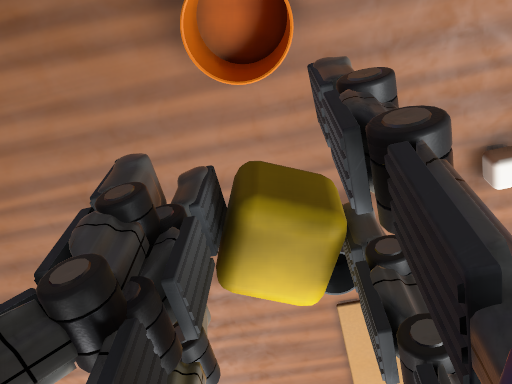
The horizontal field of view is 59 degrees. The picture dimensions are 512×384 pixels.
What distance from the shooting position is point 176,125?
0.545m

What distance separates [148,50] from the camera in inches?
19.91

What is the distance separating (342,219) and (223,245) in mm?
40

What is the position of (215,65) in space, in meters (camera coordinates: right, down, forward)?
(-0.042, -0.131, 0.466)

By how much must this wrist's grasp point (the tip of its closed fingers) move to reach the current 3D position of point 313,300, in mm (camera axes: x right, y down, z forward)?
(14, 34, 8)

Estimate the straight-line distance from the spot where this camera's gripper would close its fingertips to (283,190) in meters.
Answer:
0.006

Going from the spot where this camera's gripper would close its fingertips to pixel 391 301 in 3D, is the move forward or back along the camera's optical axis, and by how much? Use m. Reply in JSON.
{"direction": "back", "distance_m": 0.028}

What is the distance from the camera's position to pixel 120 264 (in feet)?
0.344

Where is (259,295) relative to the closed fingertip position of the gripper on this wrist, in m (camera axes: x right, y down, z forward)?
(-0.005, 0.032, 0.007)

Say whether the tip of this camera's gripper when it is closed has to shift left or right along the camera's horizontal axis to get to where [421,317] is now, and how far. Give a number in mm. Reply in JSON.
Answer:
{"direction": "right", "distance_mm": 35}

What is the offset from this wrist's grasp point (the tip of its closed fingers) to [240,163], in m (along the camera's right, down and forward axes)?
(-0.025, -0.040, 0.419)

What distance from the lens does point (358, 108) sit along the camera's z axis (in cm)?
9.6

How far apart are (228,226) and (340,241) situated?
37mm

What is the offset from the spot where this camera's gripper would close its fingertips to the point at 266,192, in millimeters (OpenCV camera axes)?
(-2, -4, -2)

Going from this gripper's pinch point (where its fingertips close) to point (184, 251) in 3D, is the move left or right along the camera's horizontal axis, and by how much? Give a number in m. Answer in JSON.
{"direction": "left", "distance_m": 0.024}

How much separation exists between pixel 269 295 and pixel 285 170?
45 millimetres

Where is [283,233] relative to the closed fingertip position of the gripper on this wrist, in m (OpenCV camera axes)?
(0.003, 0.009, -0.005)

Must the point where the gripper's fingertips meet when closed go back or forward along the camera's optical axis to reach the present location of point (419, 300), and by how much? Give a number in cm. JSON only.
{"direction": "back", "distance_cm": 2.3}

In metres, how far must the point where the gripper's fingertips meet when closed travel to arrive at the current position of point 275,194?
0.003

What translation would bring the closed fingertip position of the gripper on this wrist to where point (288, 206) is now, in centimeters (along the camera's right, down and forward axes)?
(0.4, 0.1, -0.5)
